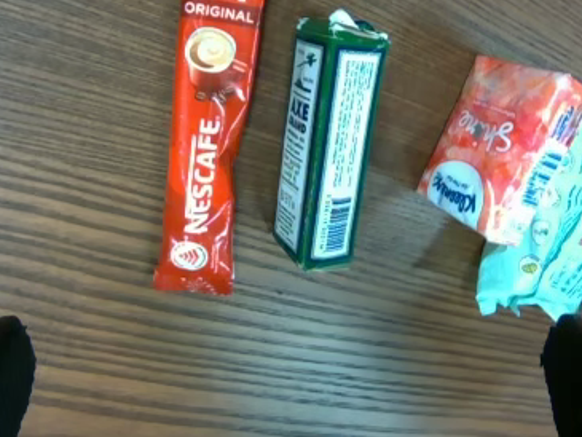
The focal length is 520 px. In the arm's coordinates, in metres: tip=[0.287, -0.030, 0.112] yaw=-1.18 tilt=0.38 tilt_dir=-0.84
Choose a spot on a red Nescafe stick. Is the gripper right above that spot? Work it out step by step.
Red Nescafe stick: pixel (212, 96)
Spot straight below the gripper: (182, 155)
Gap right in the picture ~ 0.012 m
Gap up in the picture ~ 0.022 m
Picture right, in the arm's axes = (cos(yaw), sin(yaw)) = (cos(-1.18), sin(-1.18)) = (0.381, -0.925)
Picture up, in the arm's axes = (-sin(yaw), cos(yaw)) = (0.925, 0.381)
Move = gap right * picture right + gap up * picture up = 0.012 * (0.381, -0.925) + 0.022 * (0.925, 0.381) = (0.025, -0.003) m
Goal = tip + move = (0.287, -0.030) + (0.025, -0.003) = (0.312, -0.033) m
Distance to move = sqrt(0.025**2 + (-0.003)**2) = 0.025 m
Lined up (within 0.02 m)? 0.025 >= 0.02, so no
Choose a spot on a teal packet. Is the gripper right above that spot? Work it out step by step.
Teal packet: pixel (570, 222)
Spot straight below the gripper: (182, 155)
Gap right in the picture ~ 0.186 m
Gap up in the picture ~ -0.047 m
Picture right, in the arm's axes = (cos(yaw), sin(yaw)) = (cos(-1.18), sin(-1.18)) = (0.381, -0.925)
Picture up, in the arm's axes = (-sin(yaw), cos(yaw)) = (0.925, 0.381)
Move = gap right * picture right + gap up * picture up = 0.186 * (0.381, -0.925) + (-0.047) * (0.925, 0.381) = (0.027, -0.190) m
Goal = tip + move = (0.287, -0.030) + (0.027, -0.190) = (0.314, -0.220) m
Distance to move = sqrt(0.027**2 + (-0.190)**2) = 0.192 m
Lined up (within 0.02 m)? 0.192 >= 0.02, so no
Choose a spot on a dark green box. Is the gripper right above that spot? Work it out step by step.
Dark green box: pixel (326, 144)
Spot straight below the gripper: (182, 155)
Gap right in the picture ~ 0.049 m
Gap up in the picture ~ 0.007 m
Picture right, in the arm's axes = (cos(yaw), sin(yaw)) = (cos(-1.18), sin(-1.18)) = (0.381, -0.925)
Picture up, in the arm's axes = (-sin(yaw), cos(yaw)) = (0.925, 0.381)
Move = gap right * picture right + gap up * picture up = 0.049 * (0.381, -0.925) + 0.007 * (0.925, 0.381) = (0.025, -0.043) m
Goal = tip + move = (0.287, -0.030) + (0.025, -0.043) = (0.312, -0.073) m
Distance to move = sqrt(0.025**2 + (-0.043)**2) = 0.050 m
Lined up (within 0.02 m)? 0.050 >= 0.02, so no
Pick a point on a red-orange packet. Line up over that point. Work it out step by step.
Red-orange packet: pixel (506, 152)
Spot straight below the gripper: (182, 155)
Gap right in the picture ~ 0.128 m
Gap up in the picture ~ -0.002 m
Picture right, in the arm's axes = (cos(yaw), sin(yaw)) = (cos(-1.18), sin(-1.18)) = (0.381, -0.925)
Picture up, in the arm's axes = (-sin(yaw), cos(yaw)) = (0.925, 0.381)
Move = gap right * picture right + gap up * picture up = 0.128 * (0.381, -0.925) + (-0.002) * (0.925, 0.381) = (0.047, -0.119) m
Goal = tip + move = (0.287, -0.030) + (0.047, -0.119) = (0.334, -0.149) m
Distance to move = sqrt(0.047**2 + (-0.119)**2) = 0.128 m
Lined up before moving (within 0.02 m)? 0.128 >= 0.02, so no
